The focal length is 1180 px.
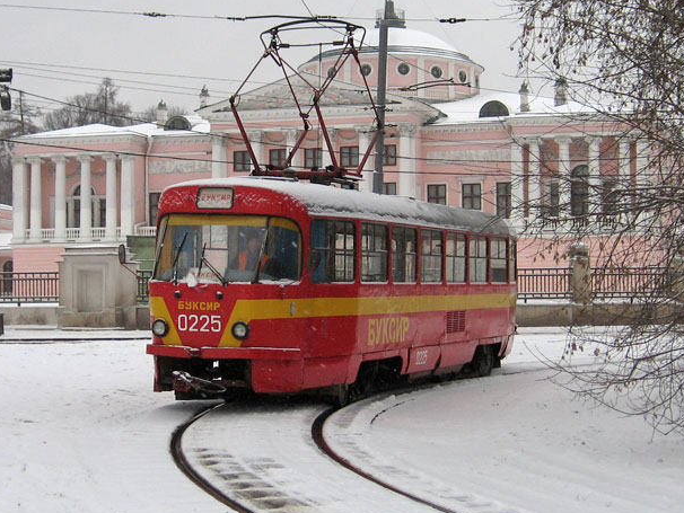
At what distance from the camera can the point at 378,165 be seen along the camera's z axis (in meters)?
25.0

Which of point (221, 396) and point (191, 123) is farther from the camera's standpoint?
point (191, 123)

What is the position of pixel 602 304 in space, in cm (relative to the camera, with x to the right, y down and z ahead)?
(286, 53, 1319)

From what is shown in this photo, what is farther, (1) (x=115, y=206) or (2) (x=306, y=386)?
(1) (x=115, y=206)

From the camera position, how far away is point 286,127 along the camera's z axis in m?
67.7

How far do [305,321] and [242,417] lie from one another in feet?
4.32

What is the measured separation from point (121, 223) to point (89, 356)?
162ft

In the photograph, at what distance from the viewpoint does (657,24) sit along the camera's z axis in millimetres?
10899

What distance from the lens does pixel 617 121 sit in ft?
37.5

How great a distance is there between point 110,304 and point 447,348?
633 inches

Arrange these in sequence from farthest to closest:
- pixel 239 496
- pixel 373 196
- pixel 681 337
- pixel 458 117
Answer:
pixel 458 117
pixel 373 196
pixel 681 337
pixel 239 496

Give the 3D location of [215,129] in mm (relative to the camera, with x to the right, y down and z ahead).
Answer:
(-7489, -7517, 69032)

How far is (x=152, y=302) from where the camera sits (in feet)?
45.1

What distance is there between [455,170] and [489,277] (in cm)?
4477

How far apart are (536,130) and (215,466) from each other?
50.2 m

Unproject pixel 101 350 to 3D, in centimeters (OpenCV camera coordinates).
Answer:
(-484, 188, 2359)

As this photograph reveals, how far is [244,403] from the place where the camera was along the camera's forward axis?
15.1 meters

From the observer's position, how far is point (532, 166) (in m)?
13.9

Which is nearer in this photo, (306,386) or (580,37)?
(580,37)

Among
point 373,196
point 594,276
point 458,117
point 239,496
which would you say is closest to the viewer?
point 239,496

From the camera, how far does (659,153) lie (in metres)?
10.9

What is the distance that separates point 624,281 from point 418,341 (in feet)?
17.9

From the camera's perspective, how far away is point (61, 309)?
3277 cm
